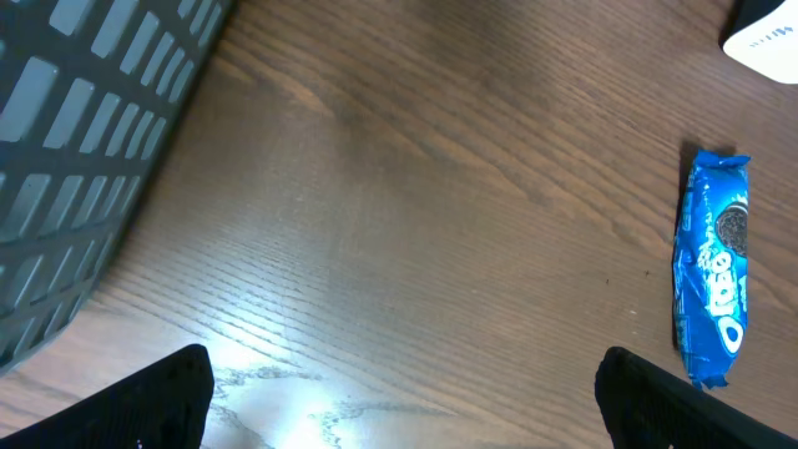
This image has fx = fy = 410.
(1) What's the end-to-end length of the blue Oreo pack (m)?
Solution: 0.201 meters
